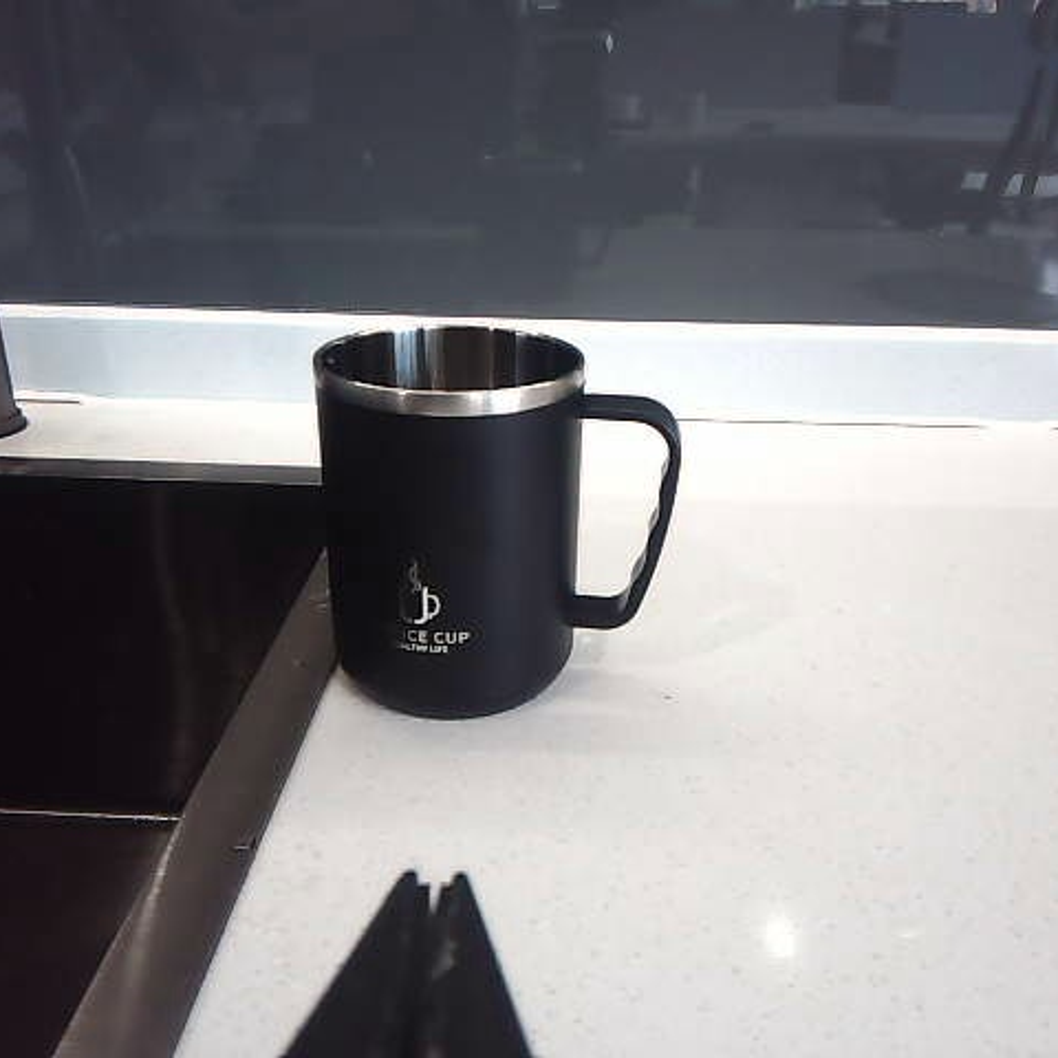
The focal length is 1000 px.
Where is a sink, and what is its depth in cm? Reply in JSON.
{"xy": [210, 818], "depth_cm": 27.3}
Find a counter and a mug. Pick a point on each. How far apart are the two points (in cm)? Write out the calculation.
Counter: at (918, 728), depth ≈ 32.1 cm
Mug: at (448, 532), depth ≈ 29.1 cm
Gap across the image ≈ 16.0 cm
Depth gap = 32.1 - 29.1 = 3.0 cm
Distance = sqrt(gap across the image^2 + depth gap^2) = sqrt(16.0^2 + 3.0^2) = 16.3 cm
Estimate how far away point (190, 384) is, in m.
0.617
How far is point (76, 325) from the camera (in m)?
0.607
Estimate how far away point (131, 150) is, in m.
0.576
